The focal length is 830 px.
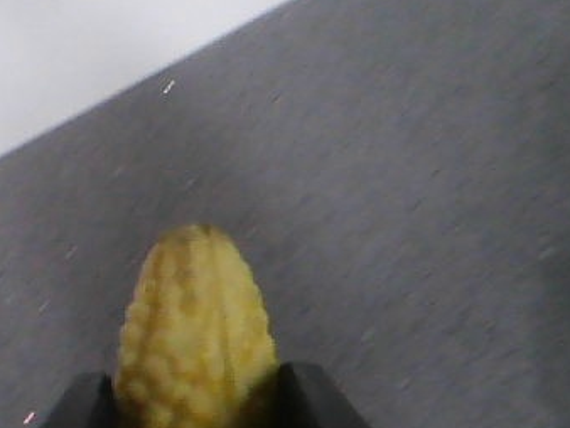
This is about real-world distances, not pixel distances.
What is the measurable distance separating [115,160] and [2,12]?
12.8 cm

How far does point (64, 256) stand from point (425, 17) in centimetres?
29.5

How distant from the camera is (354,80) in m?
0.573

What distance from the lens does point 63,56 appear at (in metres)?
0.551

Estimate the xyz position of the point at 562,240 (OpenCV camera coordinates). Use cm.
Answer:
(15.4, 1.5, 49.0)

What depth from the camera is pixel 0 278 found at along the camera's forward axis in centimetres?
54.0

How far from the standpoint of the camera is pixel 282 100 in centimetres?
57.7

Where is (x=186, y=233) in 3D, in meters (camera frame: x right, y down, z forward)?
(-0.014, 0.003, 0.120)

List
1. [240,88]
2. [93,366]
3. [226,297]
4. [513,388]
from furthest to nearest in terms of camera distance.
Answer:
[240,88] > [93,366] > [513,388] > [226,297]

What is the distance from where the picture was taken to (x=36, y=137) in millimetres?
595

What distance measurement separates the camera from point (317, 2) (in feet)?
2.020

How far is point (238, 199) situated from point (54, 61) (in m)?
0.156

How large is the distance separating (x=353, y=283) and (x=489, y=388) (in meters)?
0.095

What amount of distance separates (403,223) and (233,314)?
409 mm

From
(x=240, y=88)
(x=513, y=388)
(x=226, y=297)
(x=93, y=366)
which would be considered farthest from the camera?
(x=240, y=88)

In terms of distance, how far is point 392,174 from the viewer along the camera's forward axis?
531 millimetres

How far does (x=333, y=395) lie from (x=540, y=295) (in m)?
0.393

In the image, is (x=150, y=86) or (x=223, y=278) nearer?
(x=223, y=278)

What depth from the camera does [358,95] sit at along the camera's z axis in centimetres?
56.6

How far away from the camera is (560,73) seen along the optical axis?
54.6 centimetres

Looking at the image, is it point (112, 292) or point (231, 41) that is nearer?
point (112, 292)

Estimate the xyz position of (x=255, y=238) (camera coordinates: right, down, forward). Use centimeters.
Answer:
(-1.8, 1.6, 52.6)

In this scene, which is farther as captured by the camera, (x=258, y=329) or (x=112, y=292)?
(x=112, y=292)
